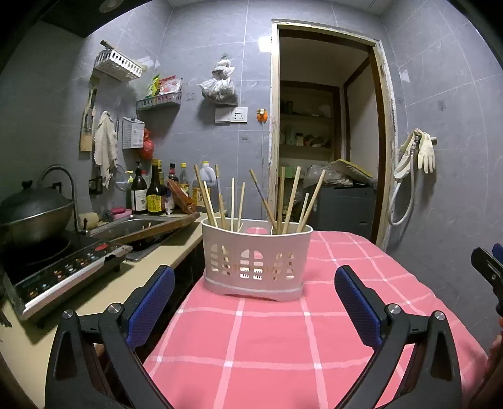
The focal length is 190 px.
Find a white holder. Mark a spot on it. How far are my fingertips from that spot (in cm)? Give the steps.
Where the fingertips would meet: at (252, 262), depth ≈ 13.1 cm
White holder: at (256, 261), depth ≈ 29.9 cm
Forward = object depth - fingertip depth = 29.9 - 13.1 = 16.8 cm
Right of the fingertips ≈ 0.7 cm
Down from the fingertips ≈ 4.3 cm
Straight-line distance = √(forward² + right² + down²) = √(16.8² + 0.7² + 4.3²) = 17.4 cm
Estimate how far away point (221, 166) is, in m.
0.98
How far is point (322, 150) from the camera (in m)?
2.15
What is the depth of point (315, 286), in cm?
35.4
